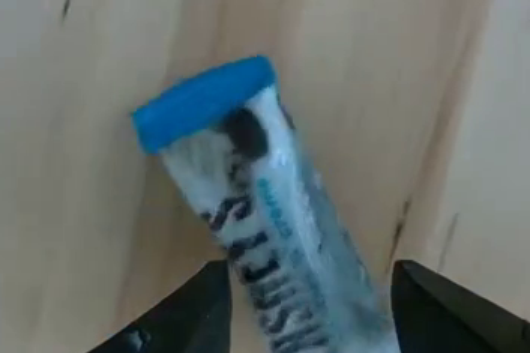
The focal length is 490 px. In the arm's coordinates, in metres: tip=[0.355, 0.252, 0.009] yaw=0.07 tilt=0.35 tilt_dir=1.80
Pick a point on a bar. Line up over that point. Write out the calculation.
Bar: pixel (274, 244)
Where the gripper would land: (324, 286)
Offset right in the picture: about -0.011 m
Offset up in the picture: about 0.010 m
Picture right, in the arm's axes = (cos(yaw), sin(yaw)) = (cos(0.07), sin(0.07)) = (0.998, 0.070)
Picture up, in the arm's axes = (-sin(yaw), cos(yaw)) = (-0.070, 0.998)
Move = offset right * picture right + offset up * picture up = -0.011 * (0.998, 0.070) + 0.010 * (-0.070, 0.998) = (-0.012, 0.009) m
New position = tip + move = (0.355, 0.252) + (-0.012, 0.009) = (0.343, 0.261) m
Distance to move = sqrt((-0.012)^2 + 0.009^2) = 0.015 m
Already lined up (within 0.02 m)? 0.015 < 0.02, so yes
